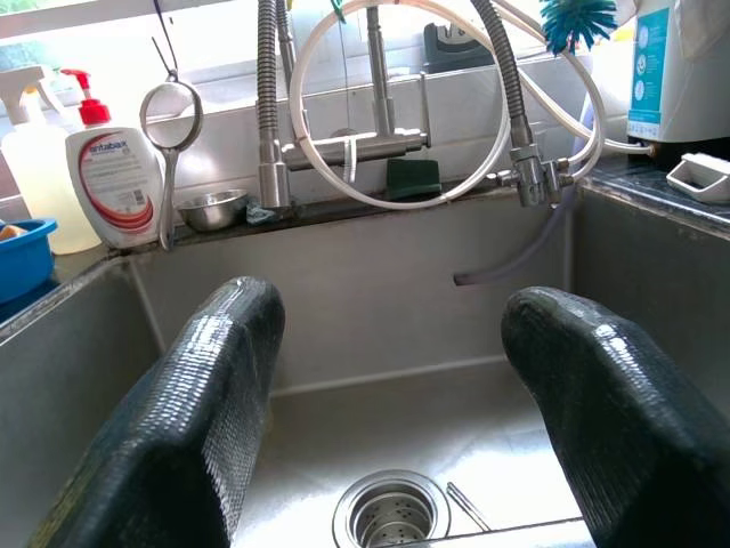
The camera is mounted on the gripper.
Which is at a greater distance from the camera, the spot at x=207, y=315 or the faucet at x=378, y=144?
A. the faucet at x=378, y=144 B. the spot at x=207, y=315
A.
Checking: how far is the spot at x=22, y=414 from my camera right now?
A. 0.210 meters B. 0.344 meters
B.
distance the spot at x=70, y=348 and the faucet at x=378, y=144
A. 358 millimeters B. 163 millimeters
A.
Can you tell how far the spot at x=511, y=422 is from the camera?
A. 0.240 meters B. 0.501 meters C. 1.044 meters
B.
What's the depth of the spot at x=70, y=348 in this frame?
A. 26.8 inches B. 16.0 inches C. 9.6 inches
B.
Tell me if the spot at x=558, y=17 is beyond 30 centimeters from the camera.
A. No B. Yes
B.
